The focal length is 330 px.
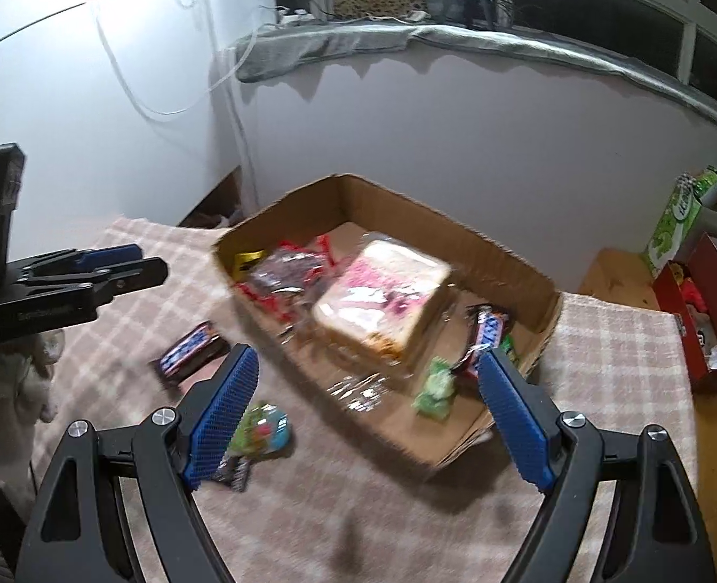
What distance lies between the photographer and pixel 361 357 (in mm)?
235

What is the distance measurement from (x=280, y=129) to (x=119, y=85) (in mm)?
400

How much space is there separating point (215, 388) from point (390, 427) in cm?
15.9

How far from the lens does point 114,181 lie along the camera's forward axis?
44.8 centimetres

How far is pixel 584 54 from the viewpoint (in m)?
0.40

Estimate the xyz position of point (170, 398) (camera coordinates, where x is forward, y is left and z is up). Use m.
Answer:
(0.244, 0.164, -0.097)

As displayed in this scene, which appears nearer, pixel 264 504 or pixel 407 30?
pixel 264 504

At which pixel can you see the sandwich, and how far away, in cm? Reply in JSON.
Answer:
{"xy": [379, 299], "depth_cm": 25.2}

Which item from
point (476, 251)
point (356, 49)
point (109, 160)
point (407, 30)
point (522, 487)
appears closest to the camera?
point (522, 487)

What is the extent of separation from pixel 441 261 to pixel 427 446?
0.15 meters

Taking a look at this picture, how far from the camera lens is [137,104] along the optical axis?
17.17 inches

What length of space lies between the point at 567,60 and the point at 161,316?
74.8 centimetres

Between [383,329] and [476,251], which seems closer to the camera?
[383,329]

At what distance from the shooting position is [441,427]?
0.705 ft

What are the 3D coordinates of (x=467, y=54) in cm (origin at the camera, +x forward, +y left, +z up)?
(46.5, -20.1, 43.0)

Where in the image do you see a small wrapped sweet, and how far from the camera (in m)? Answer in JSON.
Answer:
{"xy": [263, 429], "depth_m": 0.211}

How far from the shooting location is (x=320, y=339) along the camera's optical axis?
0.832 feet

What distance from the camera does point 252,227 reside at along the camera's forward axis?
0.980 feet

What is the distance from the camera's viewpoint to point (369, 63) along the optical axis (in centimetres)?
53.2
